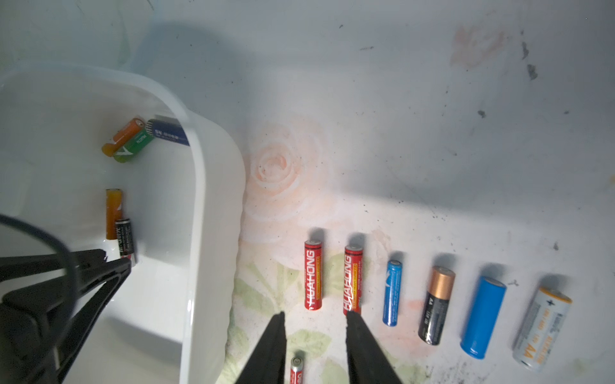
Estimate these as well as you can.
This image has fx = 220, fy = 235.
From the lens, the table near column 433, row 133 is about 14.3 centimetres away.
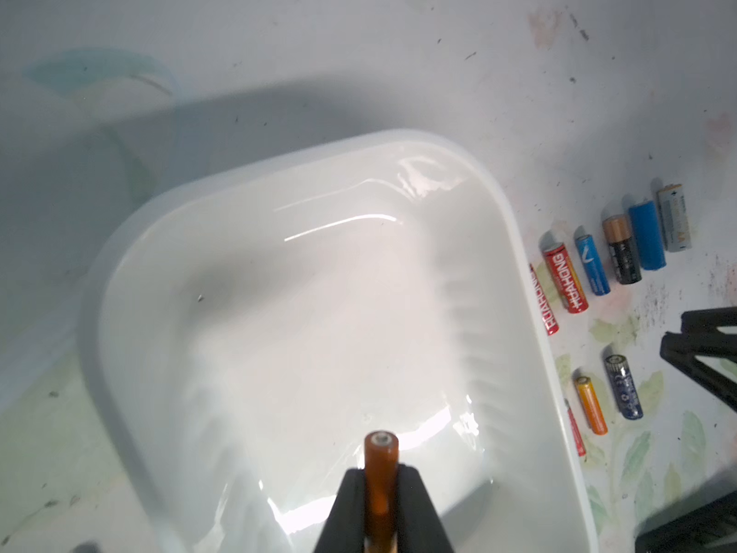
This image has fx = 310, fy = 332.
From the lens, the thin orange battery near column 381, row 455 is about 8.1 centimetres away.
